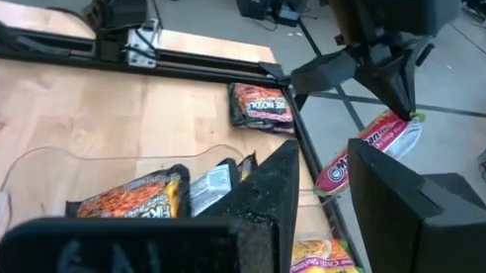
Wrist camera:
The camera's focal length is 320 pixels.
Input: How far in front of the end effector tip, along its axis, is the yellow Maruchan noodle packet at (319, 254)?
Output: ~23.5 cm
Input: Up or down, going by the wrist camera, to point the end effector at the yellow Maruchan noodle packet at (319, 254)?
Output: Down
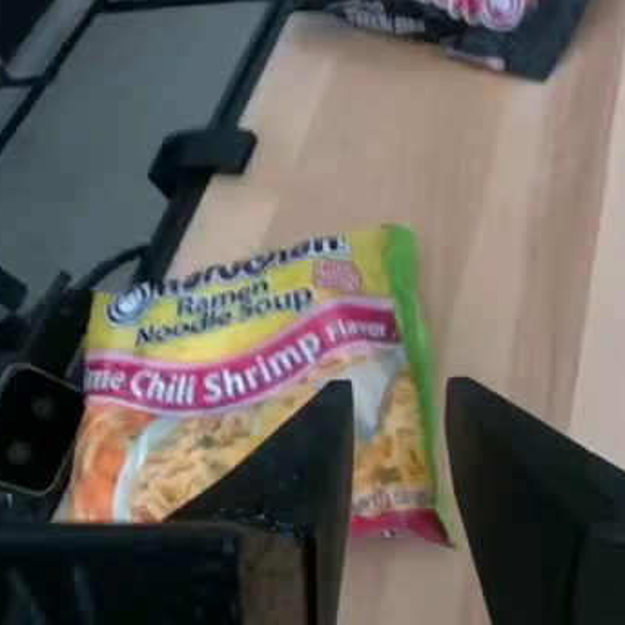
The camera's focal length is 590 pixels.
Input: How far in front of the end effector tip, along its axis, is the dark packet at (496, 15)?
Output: ~20.5 cm
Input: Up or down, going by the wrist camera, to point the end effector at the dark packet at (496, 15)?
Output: Up
